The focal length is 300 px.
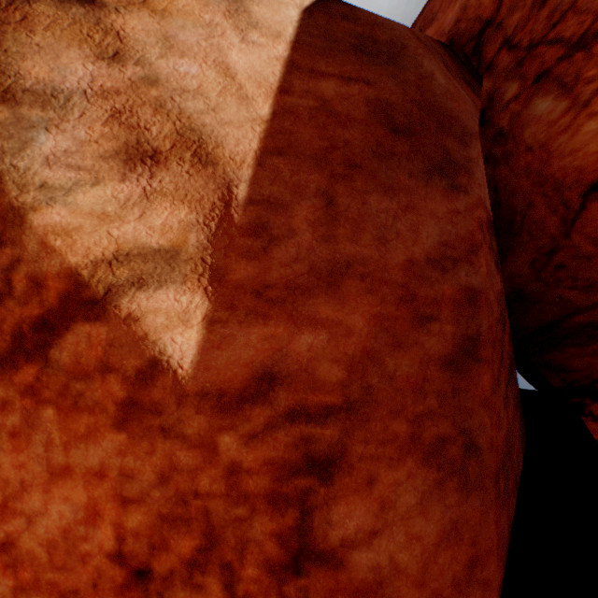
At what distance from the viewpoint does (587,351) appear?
3947mm

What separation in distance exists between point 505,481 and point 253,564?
201 centimetres

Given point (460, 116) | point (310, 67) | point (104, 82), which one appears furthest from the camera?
point (460, 116)

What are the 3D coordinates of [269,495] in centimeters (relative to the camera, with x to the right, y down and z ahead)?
(-16, 106, 162)

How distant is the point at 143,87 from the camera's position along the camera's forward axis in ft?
6.10

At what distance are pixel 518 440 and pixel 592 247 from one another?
2.65 metres

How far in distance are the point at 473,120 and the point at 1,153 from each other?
3190 mm

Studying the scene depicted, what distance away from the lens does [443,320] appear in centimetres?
204

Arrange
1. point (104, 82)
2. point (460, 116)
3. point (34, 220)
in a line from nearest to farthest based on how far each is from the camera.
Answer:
point (34, 220) → point (104, 82) → point (460, 116)

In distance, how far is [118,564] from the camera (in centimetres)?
168

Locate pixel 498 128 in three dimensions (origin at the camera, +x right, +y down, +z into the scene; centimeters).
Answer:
(291, -249, 437)

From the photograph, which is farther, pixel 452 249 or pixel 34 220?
pixel 452 249

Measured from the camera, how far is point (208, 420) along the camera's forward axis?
5.26ft

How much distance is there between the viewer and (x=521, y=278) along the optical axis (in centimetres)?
453

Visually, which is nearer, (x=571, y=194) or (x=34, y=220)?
(x=34, y=220)

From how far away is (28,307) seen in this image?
162cm

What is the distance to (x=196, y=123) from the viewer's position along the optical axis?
6.21 feet

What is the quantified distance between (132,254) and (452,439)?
2.28 m

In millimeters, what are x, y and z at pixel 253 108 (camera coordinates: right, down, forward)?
(-303, -1272, 2000)

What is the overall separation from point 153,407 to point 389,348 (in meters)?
1.42

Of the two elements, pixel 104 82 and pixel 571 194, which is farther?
pixel 571 194

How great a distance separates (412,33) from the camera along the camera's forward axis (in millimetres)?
2533

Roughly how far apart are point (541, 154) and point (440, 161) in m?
2.94
